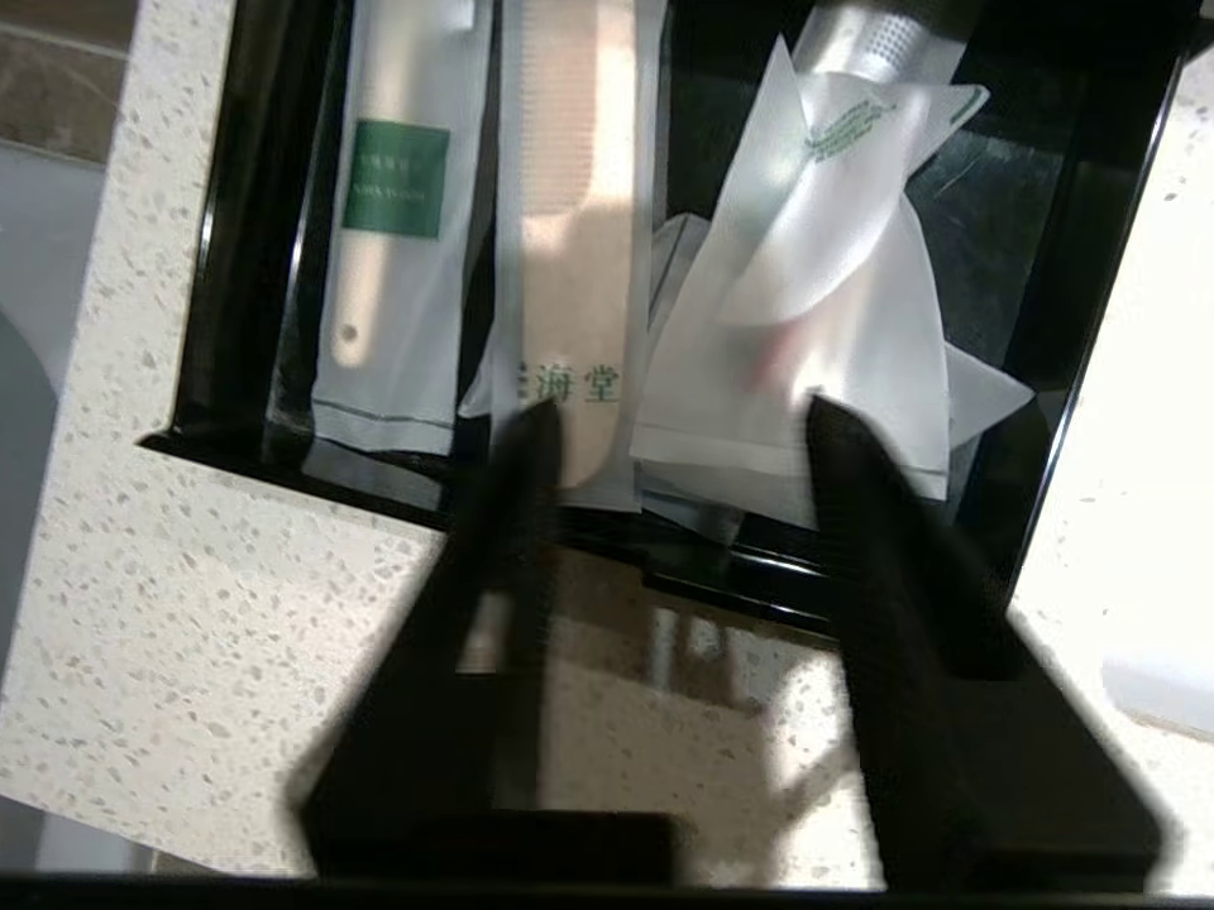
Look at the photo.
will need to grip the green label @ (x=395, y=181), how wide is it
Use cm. 2.5 centimetres
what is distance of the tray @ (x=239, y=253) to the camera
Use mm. 216 millimetres
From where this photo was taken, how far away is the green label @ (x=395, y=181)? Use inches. 8.4 inches
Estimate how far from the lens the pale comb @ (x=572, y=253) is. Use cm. 19.9 centimetres
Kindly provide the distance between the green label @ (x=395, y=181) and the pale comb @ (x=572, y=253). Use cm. 5.4 centimetres
